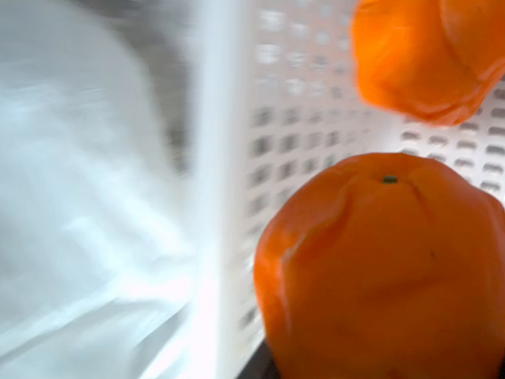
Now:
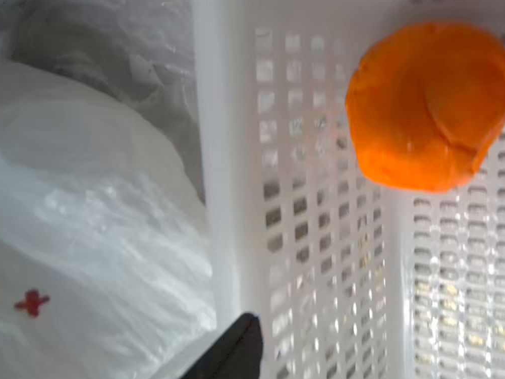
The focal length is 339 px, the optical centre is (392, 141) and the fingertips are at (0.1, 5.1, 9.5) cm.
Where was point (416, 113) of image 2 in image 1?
[429, 25]
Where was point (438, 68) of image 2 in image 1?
out of view
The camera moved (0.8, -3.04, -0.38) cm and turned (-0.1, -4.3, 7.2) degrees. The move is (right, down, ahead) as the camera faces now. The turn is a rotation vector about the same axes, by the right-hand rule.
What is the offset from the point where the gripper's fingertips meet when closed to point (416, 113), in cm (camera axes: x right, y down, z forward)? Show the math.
In image 1: (429, 25)
Lens distortion: small
With the camera's turn undone = (429, 25) rotated by (0.1, 4.3, -7.2) degrees = (440, 18)
Parallax in y = 18 - 113 = -95 px
Pixels from centre = 18 - 141 = -123 px
Depth = (focal length · move down - pixels from centre · move ahead) / parallax = (339 · (-3.04) - (-123) · (-0.38)) / (-95) = (-1030.56 - 46.74) / (-95) = -1077.3 / (-95) = 11.3 cm
Right of the camera = (x - centre x) · depth / focal length = (416 - 392) · 11.3 / 339 = 0.8 cm
Down from the camera = (y - centre y) · depth / focal length = (113 - 141) · 11.3 / 339 = -0.9 cm
From the fingertips = (right, down, depth) - fingertips = (0.8, -0.9, 11.3) - (0.1, 5.1, 9.5) = (0.7, -6.0, 1.8) cm
If I closed now, would that point be between the fingertips? no
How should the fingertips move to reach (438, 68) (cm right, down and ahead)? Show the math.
In image 1: out of view, so can't triangulate
Estimated depth ≈ 12.0 cm
Right of the camera ≈ 1.6 cm
Down from the camera ≈ -2.4 cm
From the fingertips = (right, down, depth) - fingertips = (1.6, -2.4, 12.0) - (0.1, 5.1, 9.5) = (1.5, -7.5, 2.5) cm
If I closed now, would that point be between the fingertips? no
